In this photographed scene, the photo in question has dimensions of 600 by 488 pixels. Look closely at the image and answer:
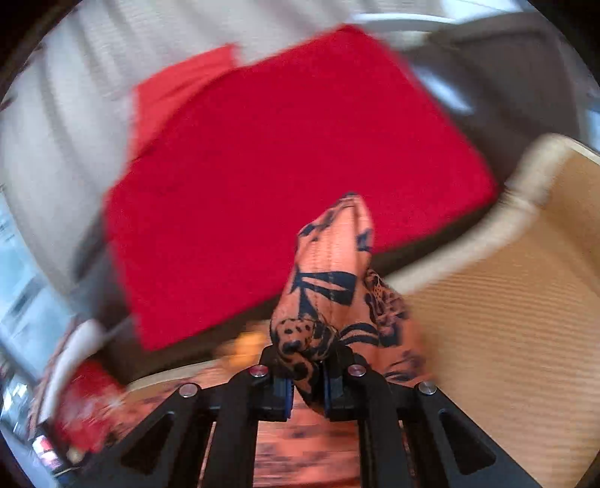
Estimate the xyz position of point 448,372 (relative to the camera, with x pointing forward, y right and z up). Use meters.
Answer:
(0.182, 0.147, -0.110)

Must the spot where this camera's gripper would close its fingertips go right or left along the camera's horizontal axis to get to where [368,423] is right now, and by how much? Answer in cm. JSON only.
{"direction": "right", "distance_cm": 1.8}

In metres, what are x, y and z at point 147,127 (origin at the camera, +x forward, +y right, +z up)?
(0.491, -0.475, 0.415)

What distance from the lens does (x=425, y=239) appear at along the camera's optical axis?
1.195ft

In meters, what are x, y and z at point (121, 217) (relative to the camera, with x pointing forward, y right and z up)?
(0.487, -0.507, 0.127)

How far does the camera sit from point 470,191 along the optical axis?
34.1 cm

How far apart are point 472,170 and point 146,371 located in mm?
959

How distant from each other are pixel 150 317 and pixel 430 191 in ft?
2.195

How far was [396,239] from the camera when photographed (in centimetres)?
37.1

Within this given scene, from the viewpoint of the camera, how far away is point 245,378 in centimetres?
7.6

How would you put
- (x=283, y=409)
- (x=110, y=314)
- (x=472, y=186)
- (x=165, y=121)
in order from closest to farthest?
(x=283, y=409)
(x=472, y=186)
(x=165, y=121)
(x=110, y=314)

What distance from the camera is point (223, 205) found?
422mm

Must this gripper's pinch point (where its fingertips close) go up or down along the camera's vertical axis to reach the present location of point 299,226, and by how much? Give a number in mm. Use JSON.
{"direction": "up", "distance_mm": 100}

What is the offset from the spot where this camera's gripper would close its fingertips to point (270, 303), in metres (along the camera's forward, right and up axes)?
(0.297, -0.062, -0.039)

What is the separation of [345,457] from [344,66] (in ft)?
2.186

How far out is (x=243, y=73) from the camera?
1.307 feet

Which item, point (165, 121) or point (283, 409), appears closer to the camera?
point (283, 409)

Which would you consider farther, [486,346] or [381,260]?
[381,260]

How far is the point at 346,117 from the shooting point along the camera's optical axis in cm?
37.3

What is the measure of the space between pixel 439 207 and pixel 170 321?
613mm

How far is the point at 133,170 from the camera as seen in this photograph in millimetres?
487

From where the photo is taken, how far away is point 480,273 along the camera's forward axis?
0.823 feet

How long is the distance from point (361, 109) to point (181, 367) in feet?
2.328

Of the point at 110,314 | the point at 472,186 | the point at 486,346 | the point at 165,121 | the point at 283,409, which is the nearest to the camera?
the point at 283,409

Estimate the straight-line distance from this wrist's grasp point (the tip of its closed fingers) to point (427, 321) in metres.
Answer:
0.195

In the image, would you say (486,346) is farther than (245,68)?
No

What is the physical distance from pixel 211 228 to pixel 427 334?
411mm
